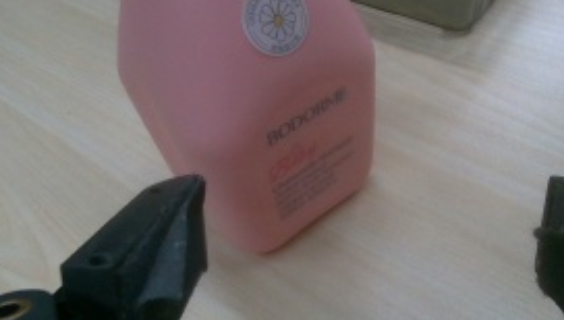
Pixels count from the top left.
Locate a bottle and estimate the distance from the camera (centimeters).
(247, 92), 11.8 cm
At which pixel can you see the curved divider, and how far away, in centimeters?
There isn't a curved divider in this view.
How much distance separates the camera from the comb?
I can't see the comb here.
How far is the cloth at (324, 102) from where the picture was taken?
I don't see the cloth anywhere in the frame.
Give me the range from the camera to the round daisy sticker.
11.3 cm from the camera.
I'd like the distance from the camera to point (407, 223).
Around 17.6 cm.
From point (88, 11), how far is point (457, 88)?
Around 24.8 cm.
